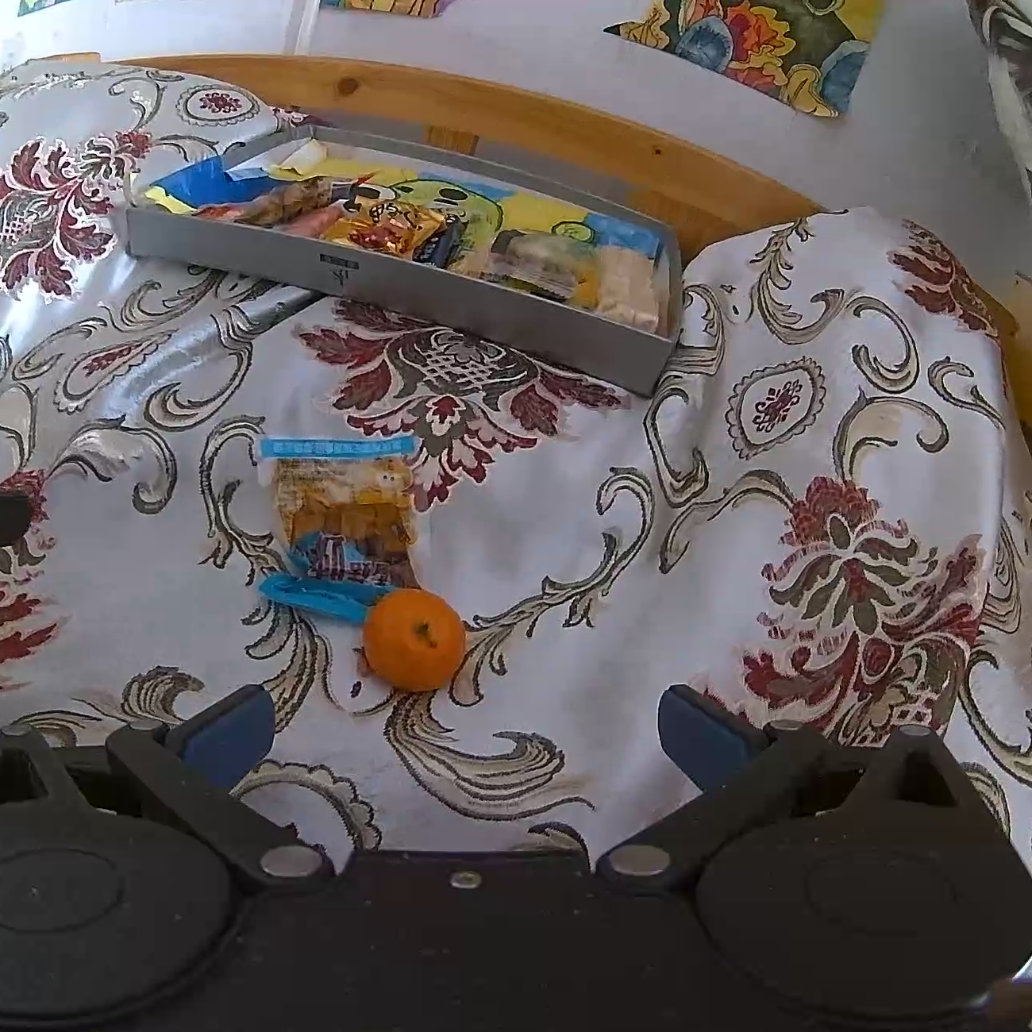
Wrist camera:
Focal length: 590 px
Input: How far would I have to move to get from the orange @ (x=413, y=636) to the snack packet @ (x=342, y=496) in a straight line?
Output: 8.4cm.
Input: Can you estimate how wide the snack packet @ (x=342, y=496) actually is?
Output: 6.1cm.
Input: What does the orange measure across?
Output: 3.6cm.
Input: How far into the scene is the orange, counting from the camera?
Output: 20.4cm.
